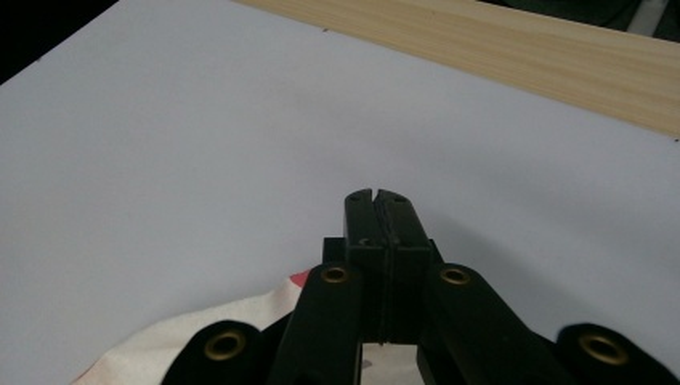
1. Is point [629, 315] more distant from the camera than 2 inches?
yes
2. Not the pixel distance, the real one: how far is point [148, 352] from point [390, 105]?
6.6 inches
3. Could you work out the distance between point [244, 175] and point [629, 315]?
6.9 inches
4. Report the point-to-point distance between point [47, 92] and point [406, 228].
11.9 inches
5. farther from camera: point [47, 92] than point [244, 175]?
yes
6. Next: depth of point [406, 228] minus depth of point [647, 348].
-1.4 inches
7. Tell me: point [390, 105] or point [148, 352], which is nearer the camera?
point [148, 352]
